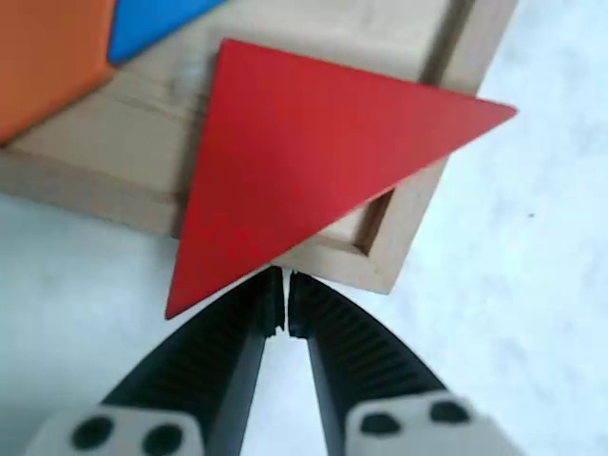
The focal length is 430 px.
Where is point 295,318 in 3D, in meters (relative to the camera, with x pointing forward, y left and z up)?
(0.120, 0.005, -0.025)

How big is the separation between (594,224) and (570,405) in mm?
66

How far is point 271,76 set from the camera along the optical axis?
108 millimetres

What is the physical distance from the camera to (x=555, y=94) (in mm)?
118

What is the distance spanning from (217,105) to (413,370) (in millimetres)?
78

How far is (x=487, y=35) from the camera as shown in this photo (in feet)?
0.362

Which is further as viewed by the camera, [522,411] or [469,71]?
[522,411]

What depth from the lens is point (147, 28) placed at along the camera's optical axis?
105mm

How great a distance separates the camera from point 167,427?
0.236 ft

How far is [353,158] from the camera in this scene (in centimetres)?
11.2

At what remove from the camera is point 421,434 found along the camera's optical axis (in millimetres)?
69

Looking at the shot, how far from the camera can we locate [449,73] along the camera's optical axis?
0.113 metres

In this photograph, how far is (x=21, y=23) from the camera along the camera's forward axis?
10.3cm

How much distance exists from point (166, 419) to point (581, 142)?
0.128 m

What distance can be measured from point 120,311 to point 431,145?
0.103m

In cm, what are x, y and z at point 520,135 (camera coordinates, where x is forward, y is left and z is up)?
(12.1, -5.8, 2.6)

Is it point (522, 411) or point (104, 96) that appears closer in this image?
point (104, 96)

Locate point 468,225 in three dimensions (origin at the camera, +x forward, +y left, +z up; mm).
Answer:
(128, -46, 1)

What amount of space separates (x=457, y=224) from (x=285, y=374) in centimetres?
7.3

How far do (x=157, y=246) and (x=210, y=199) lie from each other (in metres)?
0.026

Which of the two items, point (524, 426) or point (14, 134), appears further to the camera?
point (524, 426)
